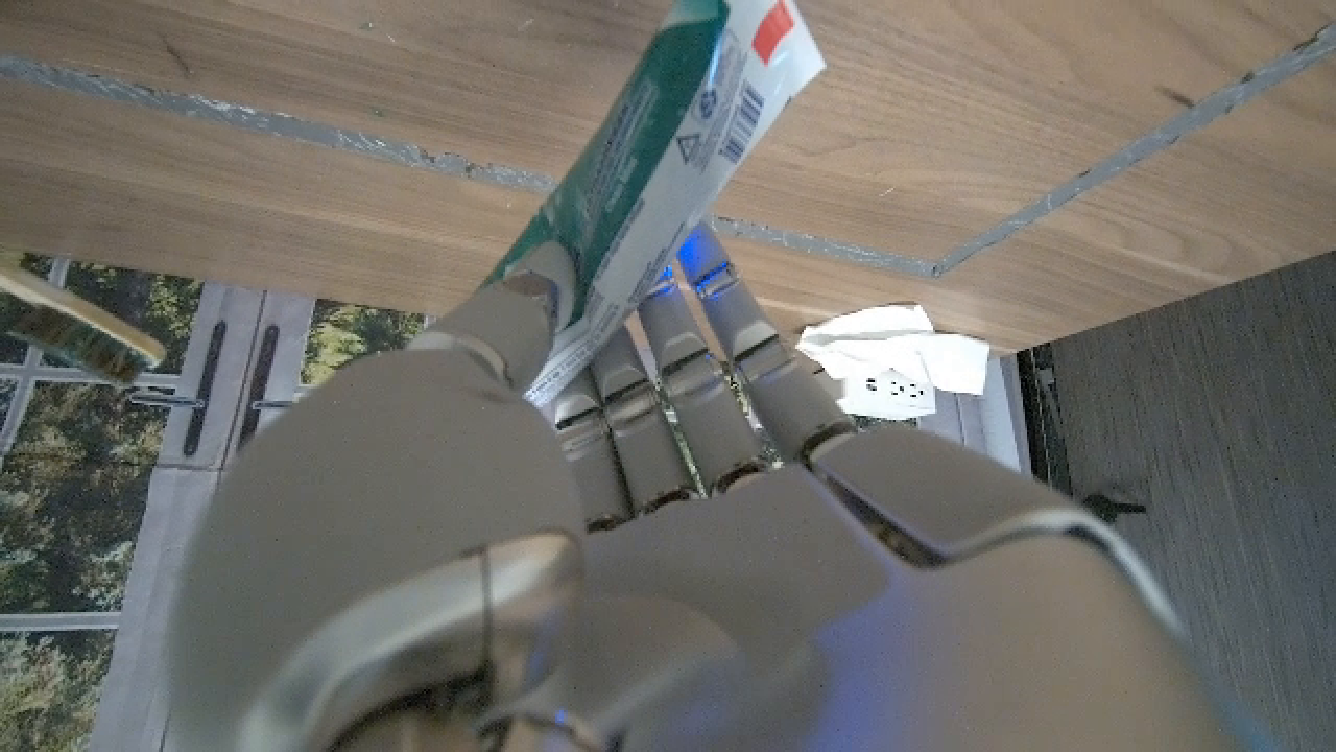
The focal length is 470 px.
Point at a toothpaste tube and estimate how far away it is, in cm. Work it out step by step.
Position in the image: (652, 155)
Edge pixels: (589, 144), (692, 225)
Apparent span = √((692 − 589)² + (225 − 144)²) = 131 px
True span ≈ 2.9 cm
Depth = focal length × true span / apparent span = 470 × 2.9 / 131 = 10.4 cm
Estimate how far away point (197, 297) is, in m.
0.473
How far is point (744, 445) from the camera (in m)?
0.105
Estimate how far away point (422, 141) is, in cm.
27.6
